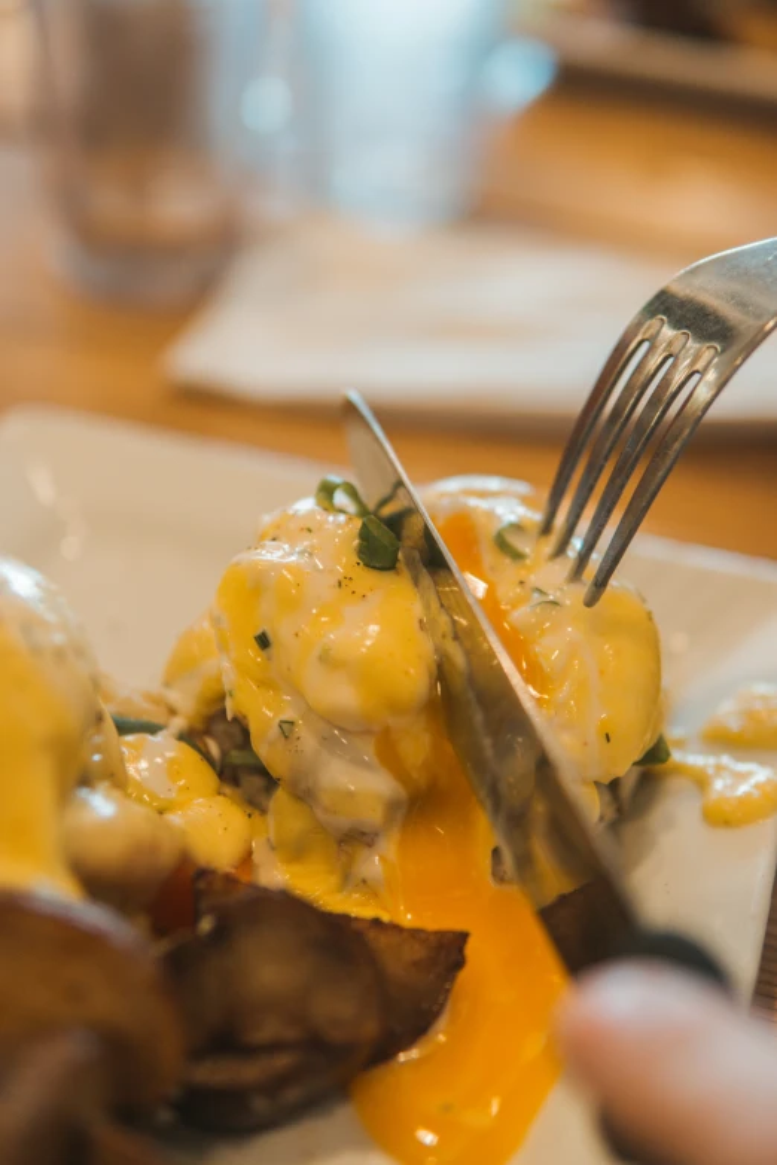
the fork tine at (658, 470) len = 5.0 cm.
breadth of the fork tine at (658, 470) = 0.4 cm.
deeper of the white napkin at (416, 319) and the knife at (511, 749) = The white napkin.
